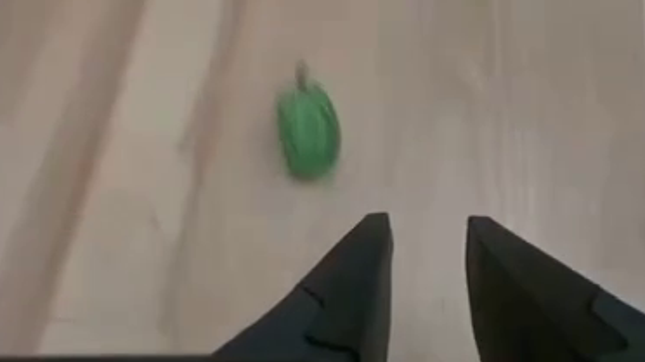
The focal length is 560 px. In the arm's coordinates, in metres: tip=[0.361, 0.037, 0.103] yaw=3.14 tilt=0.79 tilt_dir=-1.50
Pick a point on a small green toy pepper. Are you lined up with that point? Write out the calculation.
Small green toy pepper: at (306, 118)
Spot straight below the gripper: (430, 315)
Gap right in the picture ≈ -0.047 m
Gap up in the picture ≈ 0.072 m
Picture right, in the arm's axes = (cos(yaw), sin(yaw)) = (cos(3.14), sin(3.14)) = (-1.000, 0.002)
Picture up, in the arm's axes = (-sin(yaw), cos(yaw)) = (-0.002, -1.000)
Move = gap right × picture right + gap up × picture up = -0.047 × (-1.000, 0.002) + 0.072 × (-0.002, -1.000) = (0.047, -0.072) m
Target = tip + move = (0.361, 0.037) + (0.047, -0.072) = (0.408, -0.035) m
Length of the move = √(0.047² + (-0.072)²) = 0.086 m
Lined up (within 0.02 m)? 0.086 ≥ 0.02, so no
